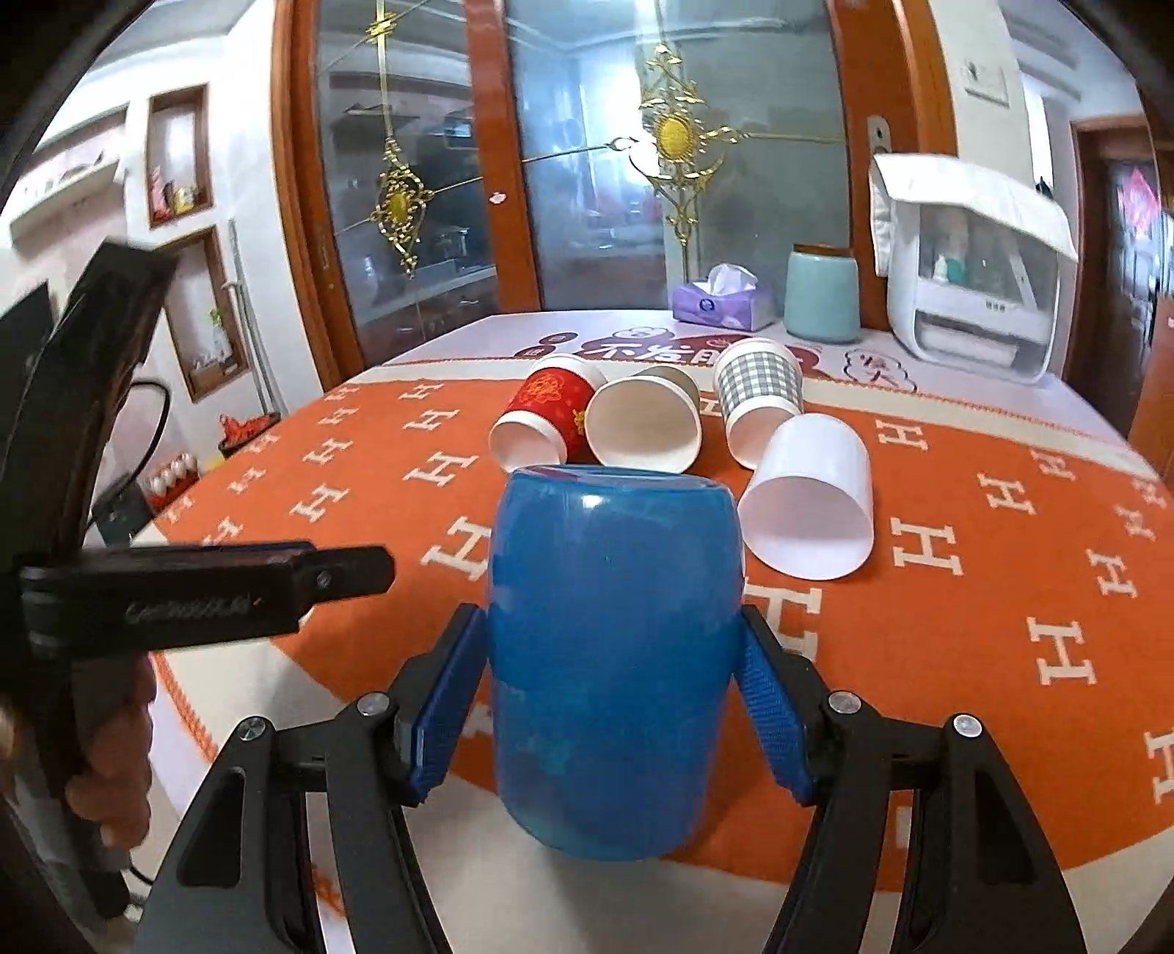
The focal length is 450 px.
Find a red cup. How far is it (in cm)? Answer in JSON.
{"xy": [540, 428], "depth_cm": 28.0}
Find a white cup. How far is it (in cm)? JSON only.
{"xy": [805, 508], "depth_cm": 19.6}
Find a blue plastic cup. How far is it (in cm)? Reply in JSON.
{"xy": [613, 571], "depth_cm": 9.2}
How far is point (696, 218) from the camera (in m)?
0.682
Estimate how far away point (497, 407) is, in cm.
44.0
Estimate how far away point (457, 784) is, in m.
0.143
